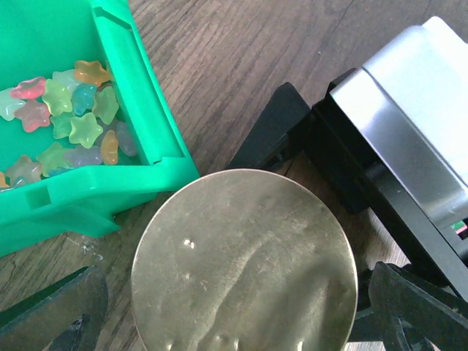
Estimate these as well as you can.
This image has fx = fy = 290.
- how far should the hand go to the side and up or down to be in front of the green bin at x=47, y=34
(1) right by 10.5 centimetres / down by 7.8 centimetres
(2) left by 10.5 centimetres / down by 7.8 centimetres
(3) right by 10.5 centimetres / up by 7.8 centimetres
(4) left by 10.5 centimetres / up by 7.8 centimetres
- 4
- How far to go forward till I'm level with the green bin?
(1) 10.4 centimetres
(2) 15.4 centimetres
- 1
